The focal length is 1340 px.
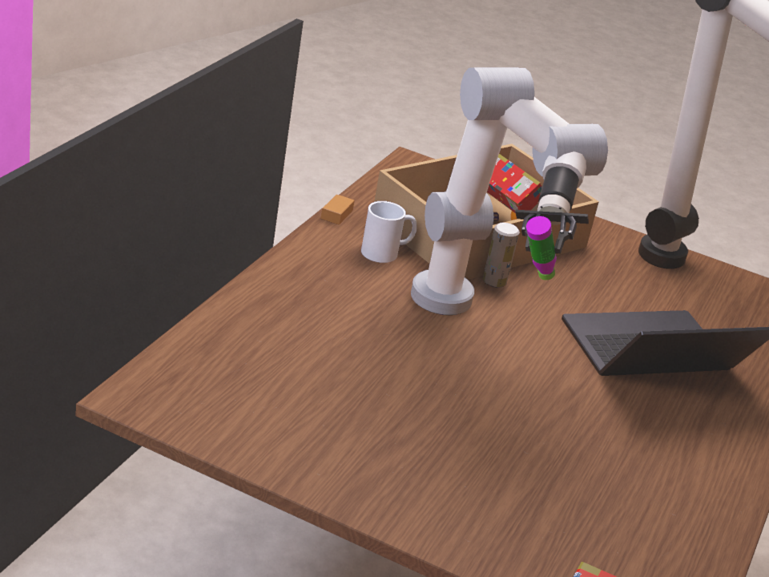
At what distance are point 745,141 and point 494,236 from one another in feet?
10.43

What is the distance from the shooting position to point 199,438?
2.29 meters

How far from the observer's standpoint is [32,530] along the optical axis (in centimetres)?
302.0

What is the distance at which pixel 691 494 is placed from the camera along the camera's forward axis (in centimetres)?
237.4

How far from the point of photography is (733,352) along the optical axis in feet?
8.69

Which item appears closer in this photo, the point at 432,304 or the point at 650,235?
the point at 432,304

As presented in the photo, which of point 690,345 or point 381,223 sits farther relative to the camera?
point 381,223

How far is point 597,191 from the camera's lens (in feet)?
16.53

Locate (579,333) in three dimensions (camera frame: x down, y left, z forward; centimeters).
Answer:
(9.2, -39.8, 274.4)

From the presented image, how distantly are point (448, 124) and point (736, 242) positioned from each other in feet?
4.02

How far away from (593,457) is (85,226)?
113.2cm

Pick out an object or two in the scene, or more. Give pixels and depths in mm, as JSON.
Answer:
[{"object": "mug", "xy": [385, 232], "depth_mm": 2843}, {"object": "can", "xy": [501, 255], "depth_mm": 2824}]

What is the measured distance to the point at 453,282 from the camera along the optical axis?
2733 millimetres

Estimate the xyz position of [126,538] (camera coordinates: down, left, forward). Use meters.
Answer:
(0.577, 0.596, 3.109)

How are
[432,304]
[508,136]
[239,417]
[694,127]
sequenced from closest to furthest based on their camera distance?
[239,417] < [432,304] < [694,127] < [508,136]

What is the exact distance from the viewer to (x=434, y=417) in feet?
8.02

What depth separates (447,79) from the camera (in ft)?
18.79

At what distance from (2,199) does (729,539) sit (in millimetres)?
1425
